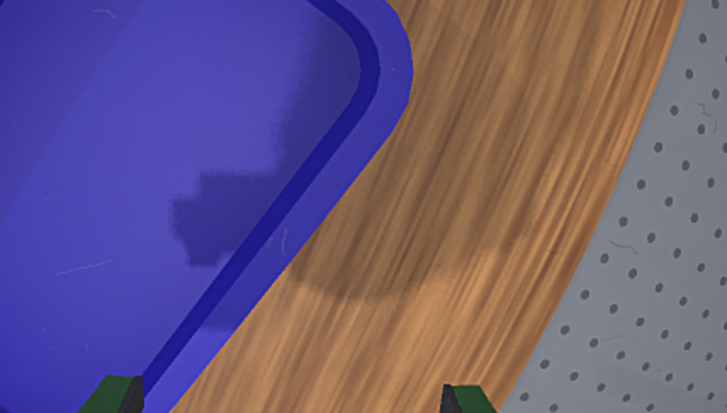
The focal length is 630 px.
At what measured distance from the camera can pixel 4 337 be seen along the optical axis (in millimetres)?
180

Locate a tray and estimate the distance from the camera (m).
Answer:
(82,153), 0.170 m

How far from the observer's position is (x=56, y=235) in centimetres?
17.5

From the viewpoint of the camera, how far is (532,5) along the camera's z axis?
0.180 m

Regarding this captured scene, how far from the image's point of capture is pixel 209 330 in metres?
0.147

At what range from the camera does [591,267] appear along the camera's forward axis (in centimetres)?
20.4

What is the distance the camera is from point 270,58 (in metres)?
0.172
